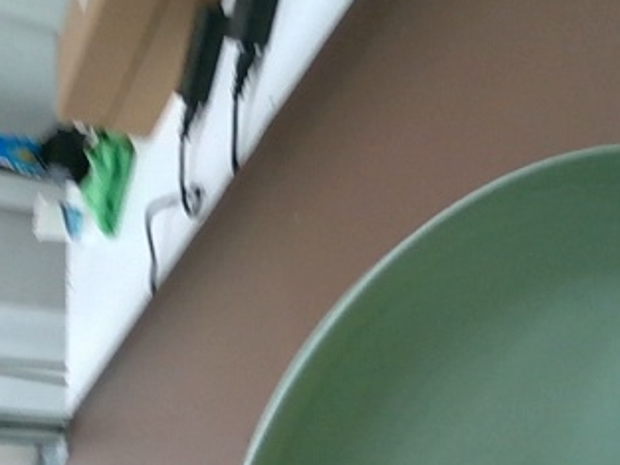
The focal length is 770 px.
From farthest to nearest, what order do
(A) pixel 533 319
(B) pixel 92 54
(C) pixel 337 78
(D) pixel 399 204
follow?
1. (B) pixel 92 54
2. (C) pixel 337 78
3. (D) pixel 399 204
4. (A) pixel 533 319

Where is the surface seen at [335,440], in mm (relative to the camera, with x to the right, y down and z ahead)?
(5, 42, 153)

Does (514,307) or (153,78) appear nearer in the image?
(514,307)

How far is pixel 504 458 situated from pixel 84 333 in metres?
1.12

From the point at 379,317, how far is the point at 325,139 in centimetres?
47.7

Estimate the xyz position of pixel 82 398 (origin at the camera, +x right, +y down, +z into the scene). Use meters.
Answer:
(-0.353, 0.257, 1.153)

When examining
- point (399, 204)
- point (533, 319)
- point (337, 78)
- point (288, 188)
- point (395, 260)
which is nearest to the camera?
point (395, 260)

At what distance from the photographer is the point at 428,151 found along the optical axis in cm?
49.6

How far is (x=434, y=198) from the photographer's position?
0.48 m

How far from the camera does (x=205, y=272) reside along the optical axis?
0.79 meters

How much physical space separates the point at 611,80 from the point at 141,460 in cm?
68.7

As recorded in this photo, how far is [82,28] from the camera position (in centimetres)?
93.5

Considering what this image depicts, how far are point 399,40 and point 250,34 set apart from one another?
9.89 inches

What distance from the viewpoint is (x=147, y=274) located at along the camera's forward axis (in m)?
0.96

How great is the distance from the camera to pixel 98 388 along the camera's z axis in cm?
108.2

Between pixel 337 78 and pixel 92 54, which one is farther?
pixel 92 54

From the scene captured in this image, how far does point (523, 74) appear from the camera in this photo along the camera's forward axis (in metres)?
0.44

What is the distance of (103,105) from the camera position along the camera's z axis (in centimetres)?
99.0

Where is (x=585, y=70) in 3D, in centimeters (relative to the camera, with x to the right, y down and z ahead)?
(13.6, -8.0, 39.8)

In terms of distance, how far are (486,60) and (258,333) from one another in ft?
1.01

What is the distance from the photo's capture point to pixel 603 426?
0.565 ft

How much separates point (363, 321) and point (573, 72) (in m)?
0.30

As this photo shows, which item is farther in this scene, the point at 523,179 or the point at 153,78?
the point at 153,78
